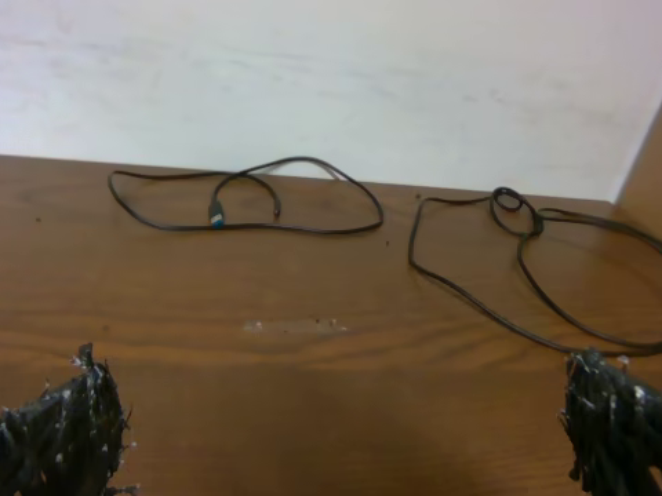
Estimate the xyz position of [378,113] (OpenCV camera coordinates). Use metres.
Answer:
(0.062, -0.175, 0.580)

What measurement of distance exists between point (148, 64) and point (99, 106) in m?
0.082

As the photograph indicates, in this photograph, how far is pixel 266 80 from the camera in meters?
0.546

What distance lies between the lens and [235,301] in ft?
1.223

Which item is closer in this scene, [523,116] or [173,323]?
[173,323]

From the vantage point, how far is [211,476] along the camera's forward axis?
24.6 centimetres

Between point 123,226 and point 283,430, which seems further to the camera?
point 123,226

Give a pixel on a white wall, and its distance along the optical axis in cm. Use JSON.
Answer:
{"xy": [313, 69], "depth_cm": 54.4}

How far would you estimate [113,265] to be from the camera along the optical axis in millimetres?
395

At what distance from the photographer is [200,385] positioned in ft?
0.973

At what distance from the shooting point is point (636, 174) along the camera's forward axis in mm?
640

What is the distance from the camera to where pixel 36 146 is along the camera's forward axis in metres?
0.561

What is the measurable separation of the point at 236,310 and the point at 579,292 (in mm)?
340

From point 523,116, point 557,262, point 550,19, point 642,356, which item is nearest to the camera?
point 642,356

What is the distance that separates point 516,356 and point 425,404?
0.100 meters

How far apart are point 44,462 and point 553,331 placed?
1.314 feet

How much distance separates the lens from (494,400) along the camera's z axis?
0.313 metres

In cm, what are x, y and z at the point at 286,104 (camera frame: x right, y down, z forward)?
(-5.6, -18.2, 56.3)
